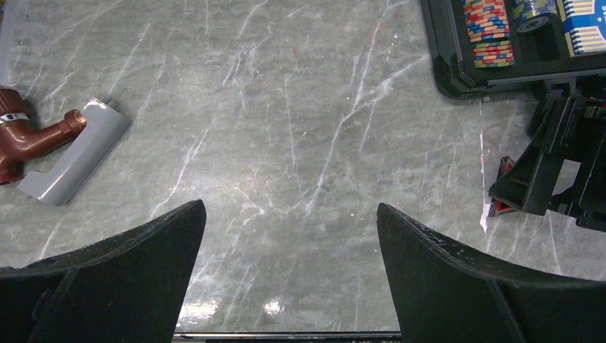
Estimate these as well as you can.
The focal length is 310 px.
Operator: how far is the hand from the brown pipe fitting at the finger tips
I need it in cm.
Robot: approx. 28.5 cm
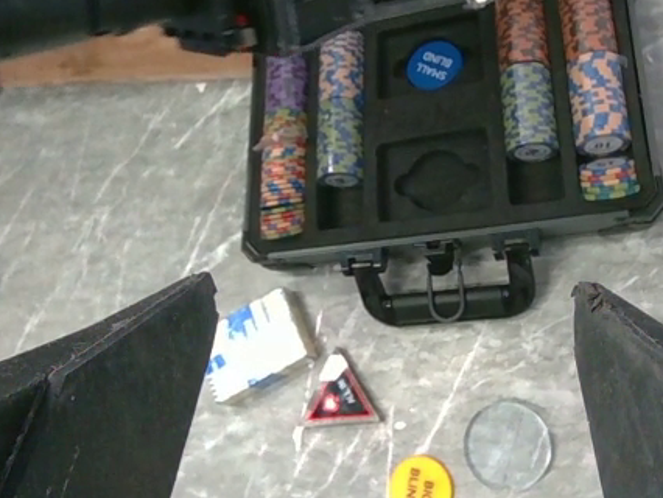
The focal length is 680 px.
Operator: how far is the hand from the case handle at the finger tips
I need it in cm.
Robot: approx. 37.2 cm
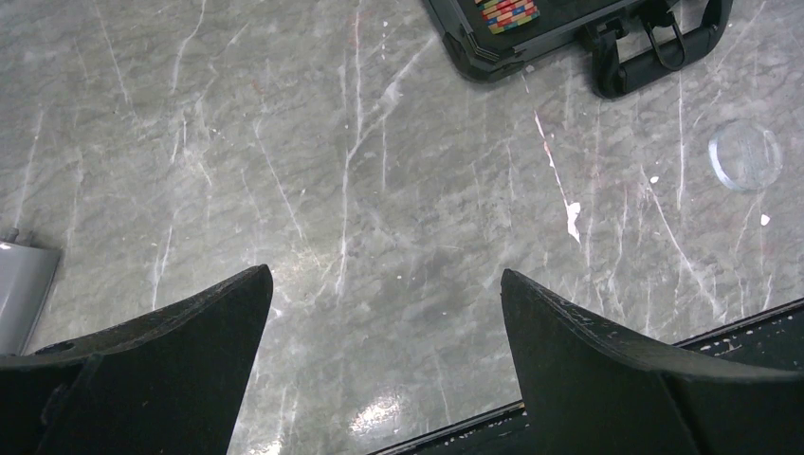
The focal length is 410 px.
Operator: how far is the hand from the case handle at the finger tips
I need it in cm.
Robot: approx. 29.7 cm
